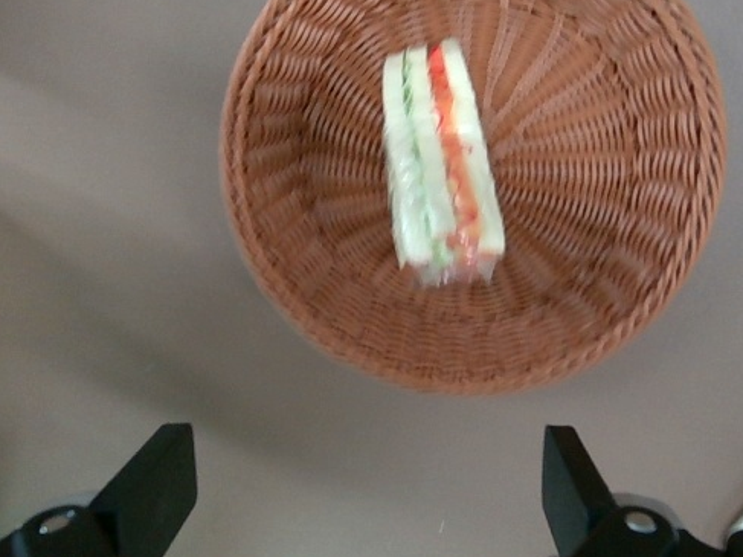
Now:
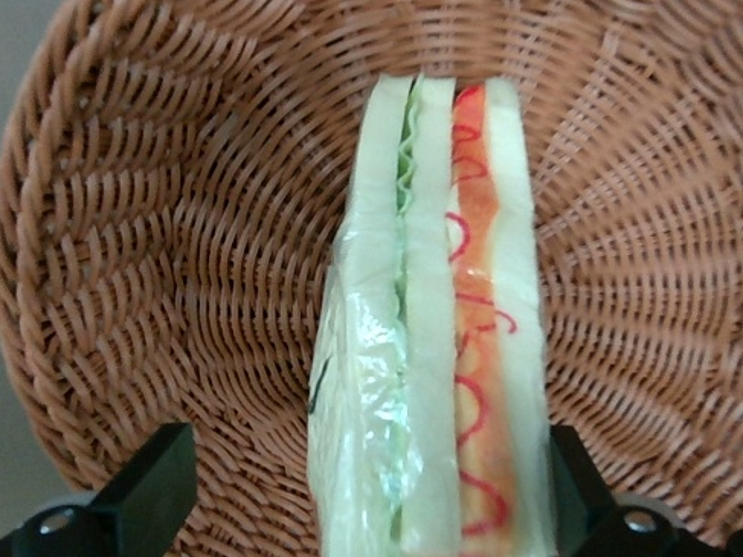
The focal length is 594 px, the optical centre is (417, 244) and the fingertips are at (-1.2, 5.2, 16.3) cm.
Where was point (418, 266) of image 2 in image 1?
[420, 135]
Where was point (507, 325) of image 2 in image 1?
[467, 151]
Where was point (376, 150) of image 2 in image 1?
[391, 91]
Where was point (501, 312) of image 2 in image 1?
[463, 146]
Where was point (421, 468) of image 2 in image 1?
[436, 210]
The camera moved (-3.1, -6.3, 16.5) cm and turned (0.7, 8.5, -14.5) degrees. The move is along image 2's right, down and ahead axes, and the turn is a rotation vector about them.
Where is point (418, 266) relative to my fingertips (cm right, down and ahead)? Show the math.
Match in image 1: (420, 135)
Lens distortion: small
With the camera's turn undone = (420, 135) rotated by (-0.7, -8.5, 14.5) degrees = (359, 135)
Parallax in y = 135 - 266 = -131 px
Pixels from centre = 135 - 244 = -109 px
Depth = (focal length · move down - pixels from centre · move ahead) / parallax = (594 · (-6.3) - (-109) · 16.5) / (-131) = (-3742.2 - (-1798.5)) / (-131) = -1943.7 / (-131) = 14.8 cm
Right of the camera = (x - centre x) · depth / focal length = (418 - 417) · 14.8 / 594 = 0.0 cm
Down from the camera = (y - centre y) · depth / focal length = (266 - 244) · 14.8 / 594 = 0.5 cm
From the fingertips = (right, down, depth) - fingertips = (0.0, 0.5, 14.8) - (-1.2, 5.2, 16.3) = (1.2, -4.7, -1.5) cm
Between the fingers? no
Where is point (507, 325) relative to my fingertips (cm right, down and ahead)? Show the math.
Match in image 1: (467, 151)
Lens distortion: small
With the camera's turn undone = (467, 151) rotated by (-0.7, -8.5, 14.5) degrees = (400, 163)
Parallax in y = 163 - 325 = -162 px
Pixels from centre = 163 - 244 = -81 px
Depth = (focal length · move down - pixels from centre · move ahead) / parallax = (594 · (-6.3) - (-81) · 16.5) / (-162) = (-3742.2 - (-1336.5)) / (-162) = -2405.7 / (-162) = 14.8 cm
Right of the camera = (x - centre x) · depth / focal length = (507 - 417) · 14.8 / 594 = 2.2 cm
Down from the camera = (y - centre y) · depth / focal length = (325 - 244) · 14.8 / 594 = 2.0 cm
From the fingertips = (right, down, depth) - fingertips = (2.2, 2.0, 14.8) - (-1.2, 5.2, 16.3) = (3.4, -3.2, -1.5) cm
Between the fingers? no
